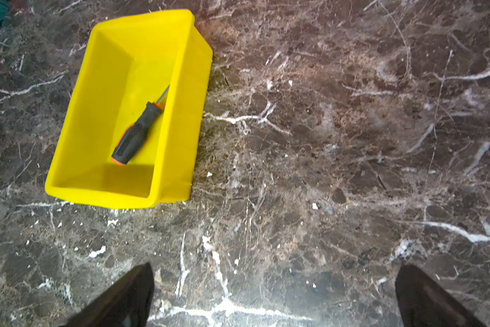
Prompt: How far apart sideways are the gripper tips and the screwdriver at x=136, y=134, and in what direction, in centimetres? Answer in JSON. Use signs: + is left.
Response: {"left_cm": 19}

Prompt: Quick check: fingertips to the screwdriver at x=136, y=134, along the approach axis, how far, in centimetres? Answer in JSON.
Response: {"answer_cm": 25}

